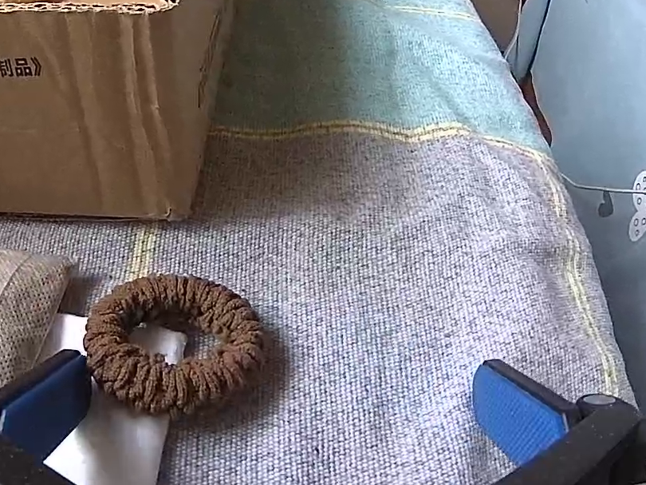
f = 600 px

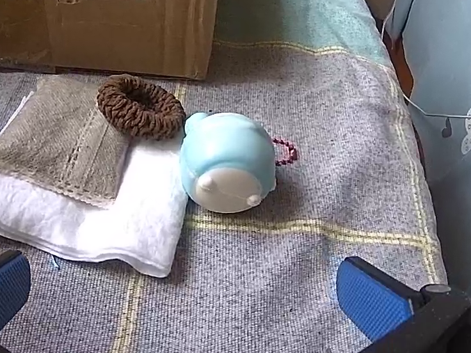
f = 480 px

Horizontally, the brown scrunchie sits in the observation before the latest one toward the left.
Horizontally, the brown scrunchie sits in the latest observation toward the left.
